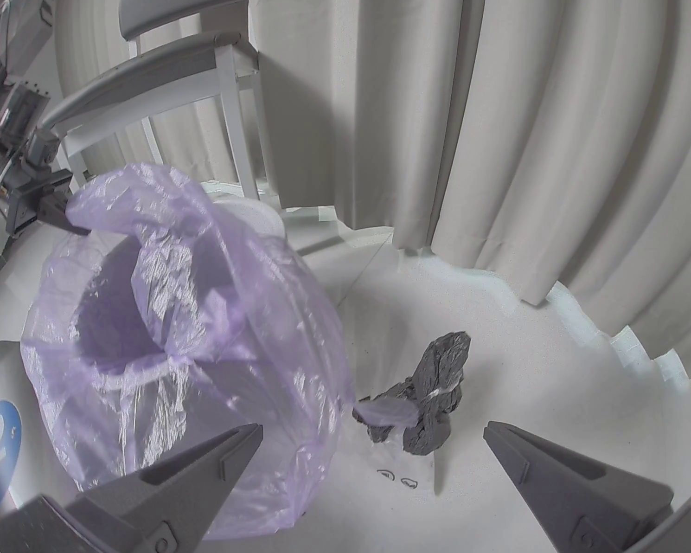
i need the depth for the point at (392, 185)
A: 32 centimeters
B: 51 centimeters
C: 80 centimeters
B
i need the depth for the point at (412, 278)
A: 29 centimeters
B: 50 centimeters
B
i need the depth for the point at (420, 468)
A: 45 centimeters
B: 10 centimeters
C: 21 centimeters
C
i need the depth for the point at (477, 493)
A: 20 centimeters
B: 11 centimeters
A
